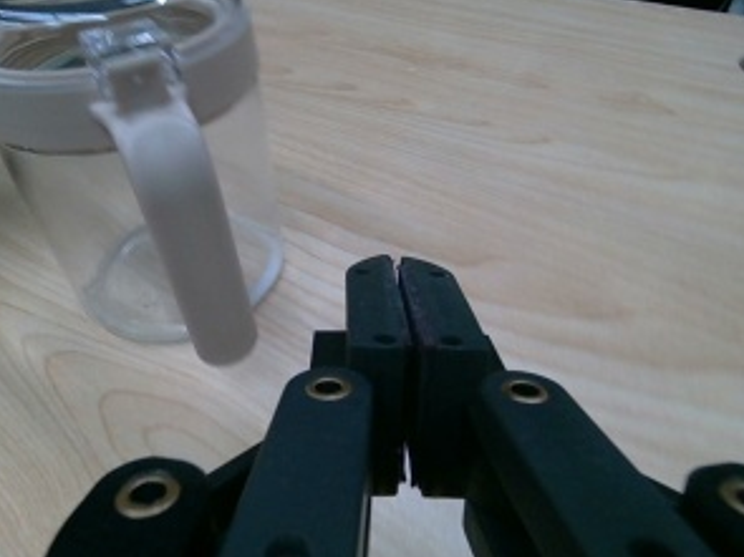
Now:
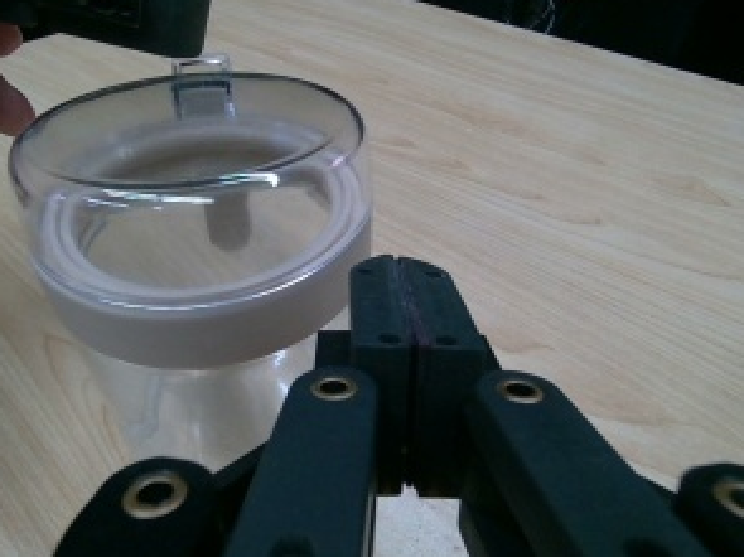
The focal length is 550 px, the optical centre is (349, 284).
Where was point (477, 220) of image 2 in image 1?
[425, 150]
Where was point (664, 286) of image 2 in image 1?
[615, 191]
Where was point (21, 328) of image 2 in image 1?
out of view
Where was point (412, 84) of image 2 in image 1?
[352, 33]
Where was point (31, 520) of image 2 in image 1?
out of view
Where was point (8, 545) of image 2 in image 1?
out of view
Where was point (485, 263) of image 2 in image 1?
[434, 187]
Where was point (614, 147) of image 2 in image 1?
[558, 72]
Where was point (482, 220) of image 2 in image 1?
[430, 149]
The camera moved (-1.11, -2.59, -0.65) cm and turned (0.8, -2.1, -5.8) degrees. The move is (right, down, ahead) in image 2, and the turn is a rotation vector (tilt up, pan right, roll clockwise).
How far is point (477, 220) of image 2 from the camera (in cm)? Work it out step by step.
In image 1: (425, 150)
Lens distortion: small
Corrected for the turn = (425, 150) rotated by (-0.8, 2.1, 5.8) degrees = (458, 167)
Shift in y = 167 - 220 = -53 px
Pixels from centre = 167 - 284 = -117 px
Depth = (focal length * move down - pixels from centre * move ahead) / shift = (550 * (-2.59) - (-117) * (-0.65)) / (-53) = (-1424.5 - 76.05) / (-53) = -1500.55 / (-53) = 28.3 cm
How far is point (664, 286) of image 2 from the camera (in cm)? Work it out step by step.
In image 1: (615, 191)
Lens distortion: small
Corrected for the turn = (615, 191) rotated by (-0.8, 2.1, 5.8) degrees = (648, 226)
Shift in y = 226 - 286 = -60 px
Pixels from centre = 226 - 284 = -58 px
Depth = (focal length * move down - pixels from centre * move ahead) / shift = (550 * (-2.59) - (-58) * (-0.65)) / (-60) = (-1424.5 - 37.7) / (-60) = -1462.2 / (-60) = 24.4 cm
